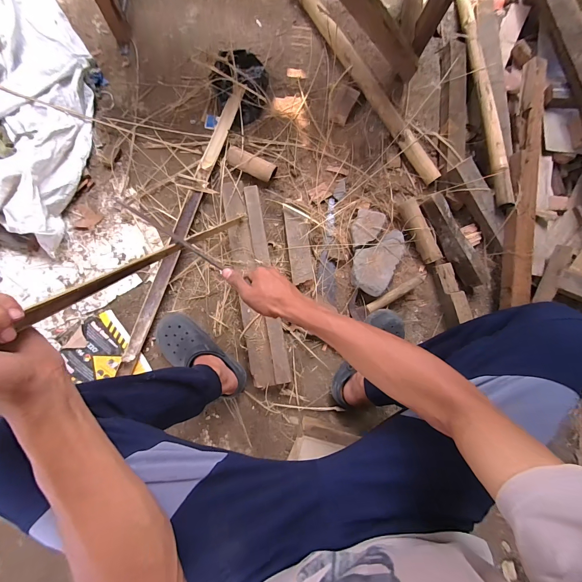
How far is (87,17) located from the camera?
88.4 cm

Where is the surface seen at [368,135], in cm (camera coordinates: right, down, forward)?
(23.1, -46.7, 89.4)

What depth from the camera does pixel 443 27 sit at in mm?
951

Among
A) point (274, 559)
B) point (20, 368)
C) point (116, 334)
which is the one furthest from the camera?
point (116, 334)

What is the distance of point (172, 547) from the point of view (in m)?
0.310

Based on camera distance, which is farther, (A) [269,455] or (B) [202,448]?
(A) [269,455]

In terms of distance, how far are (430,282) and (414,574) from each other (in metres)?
0.709

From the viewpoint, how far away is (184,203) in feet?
2.725

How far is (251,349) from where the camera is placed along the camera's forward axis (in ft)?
2.554

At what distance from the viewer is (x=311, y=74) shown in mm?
906

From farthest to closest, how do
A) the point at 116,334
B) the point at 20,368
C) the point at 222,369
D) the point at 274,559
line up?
1. the point at 116,334
2. the point at 222,369
3. the point at 274,559
4. the point at 20,368

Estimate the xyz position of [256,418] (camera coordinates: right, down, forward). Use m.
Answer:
(-0.092, 0.341, 0.792)

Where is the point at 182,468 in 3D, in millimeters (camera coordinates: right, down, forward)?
(-135, 220, 366)

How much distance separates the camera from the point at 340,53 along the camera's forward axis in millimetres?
880

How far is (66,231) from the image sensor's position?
81.2 centimetres

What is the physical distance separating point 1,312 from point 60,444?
0.125m

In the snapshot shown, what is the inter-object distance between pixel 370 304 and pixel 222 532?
60.0 cm

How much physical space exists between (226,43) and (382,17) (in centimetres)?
46.8

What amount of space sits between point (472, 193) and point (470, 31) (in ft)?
1.695

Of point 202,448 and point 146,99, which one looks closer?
point 202,448

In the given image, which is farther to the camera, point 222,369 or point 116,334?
point 116,334

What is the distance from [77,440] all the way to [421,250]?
811 mm

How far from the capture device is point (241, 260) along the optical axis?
2.615 ft
